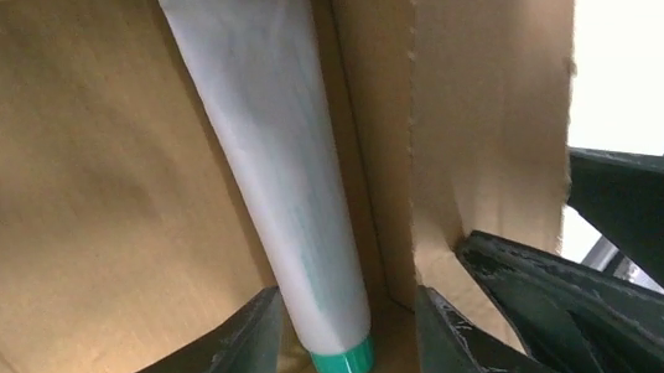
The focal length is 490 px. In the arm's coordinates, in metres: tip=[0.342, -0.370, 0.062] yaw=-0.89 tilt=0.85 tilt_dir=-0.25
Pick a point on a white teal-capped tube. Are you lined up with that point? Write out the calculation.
White teal-capped tube: at (279, 151)
Going straight down, the gripper lands at: (275, 247)
Error right in the picture ≈ 0.004 m
Error up in the picture ≈ 0.035 m
Picture right, in the arm's axes = (cos(yaw), sin(yaw)) = (cos(-0.89), sin(-0.89)) = (0.629, -0.777)
Picture up, in the arm's axes = (-sin(yaw), cos(yaw)) = (0.777, 0.629)
Move = error right × picture right + error up × picture up = 0.004 × (0.629, -0.777) + 0.035 × (0.777, 0.629) = (0.030, 0.019) m
Goal = tip + move = (0.342, -0.370) + (0.030, 0.019) = (0.372, -0.351) m
Length of the move = √(0.030² + 0.019²) = 0.036 m
Lined up (within 0.02 m)? 0.036 ≥ 0.02, so no
